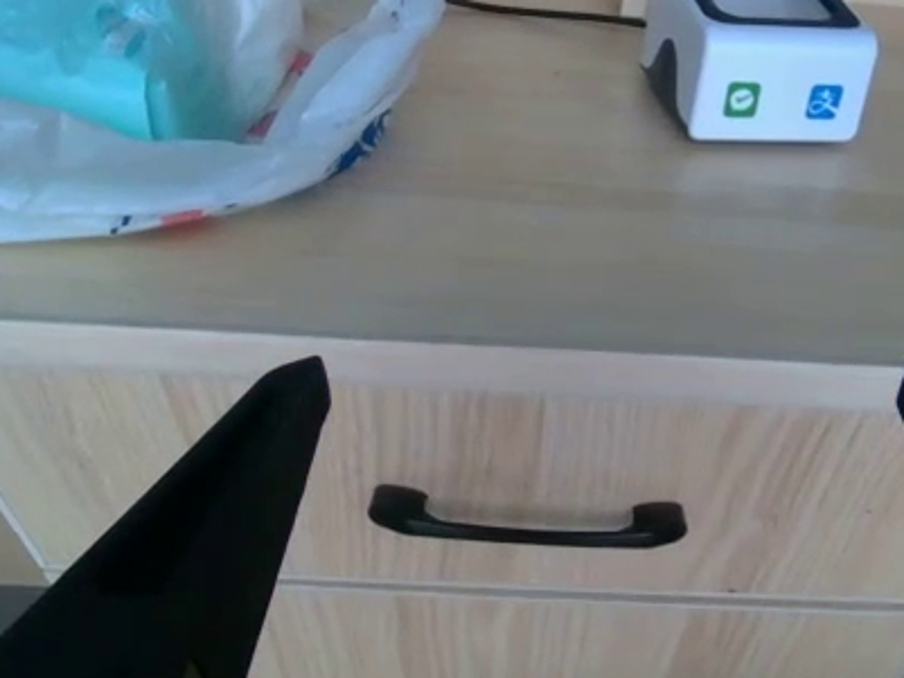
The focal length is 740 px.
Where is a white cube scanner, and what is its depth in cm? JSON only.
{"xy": [758, 59], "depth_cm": 35.8}
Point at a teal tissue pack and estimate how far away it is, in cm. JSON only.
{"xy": [93, 55], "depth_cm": 25.7}
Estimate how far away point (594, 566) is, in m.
0.34
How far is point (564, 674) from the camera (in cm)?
40.4
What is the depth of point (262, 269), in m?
0.28
